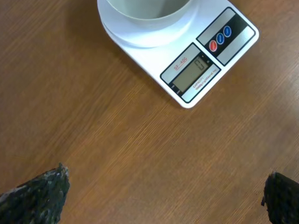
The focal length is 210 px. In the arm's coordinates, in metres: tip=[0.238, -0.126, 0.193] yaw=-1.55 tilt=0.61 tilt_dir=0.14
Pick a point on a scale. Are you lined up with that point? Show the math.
Scale: pixel (222, 35)
Going straight down, the gripper lands at: (182, 153)
Error right in the image ≈ 0.058 m
Error up in the image ≈ 0.165 m
Image right, in the arm's axes = (cos(yaw), sin(yaw)) = (cos(-1.55), sin(-1.55)) = (0.021, -1.000)
Image up, in the arm's axes = (-sin(yaw), cos(yaw)) = (1.000, 0.021)
Move = error right * image right + error up * image up = 0.058 * (0.021, -1.000) + 0.165 * (1.000, 0.021) = (0.166, -0.055) m
Goal = tip + move = (0.238, -0.126) + (0.166, -0.055) = (0.404, -0.181) m
Length of the move = sqrt(0.166^2 + (-0.055)^2) = 0.175 m
Lined up (within 0.02 m)? 0.175 >= 0.02, so no
